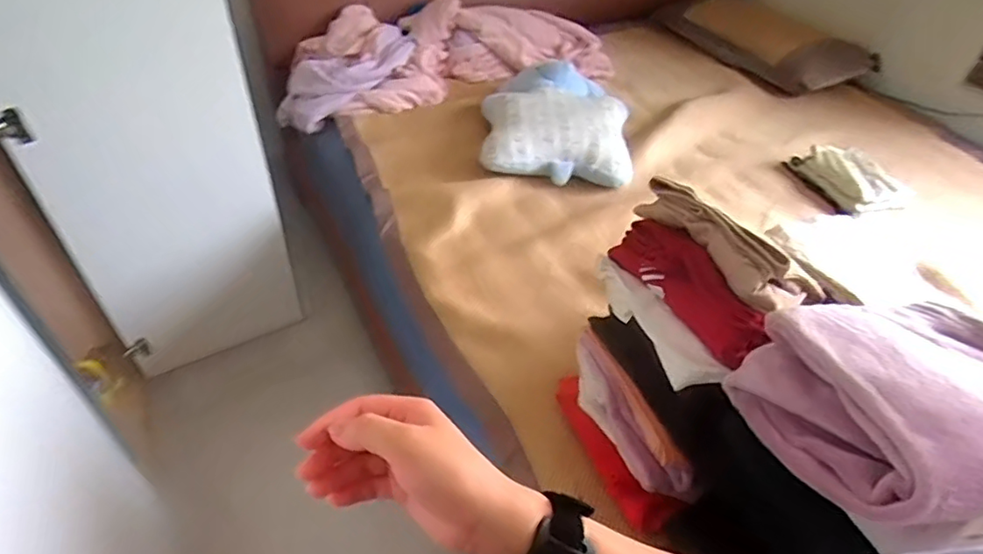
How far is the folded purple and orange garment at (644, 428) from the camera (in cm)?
83.8
